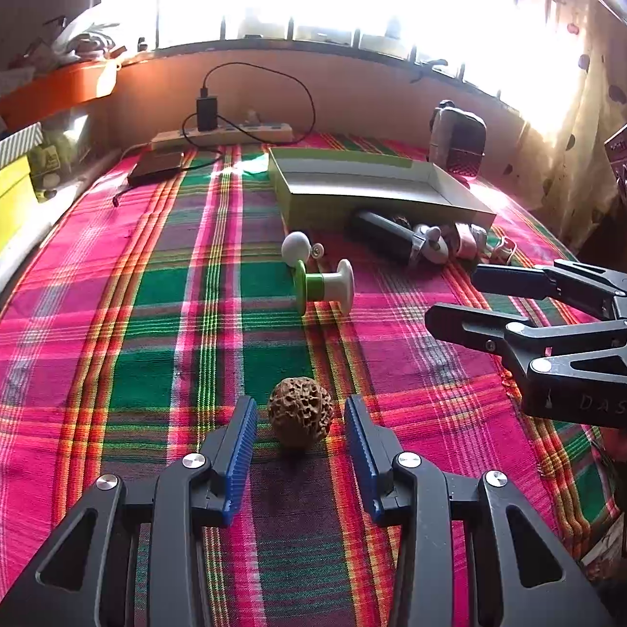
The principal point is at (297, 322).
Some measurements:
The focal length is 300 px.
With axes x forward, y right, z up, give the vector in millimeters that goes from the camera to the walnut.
(114, 1, -34)
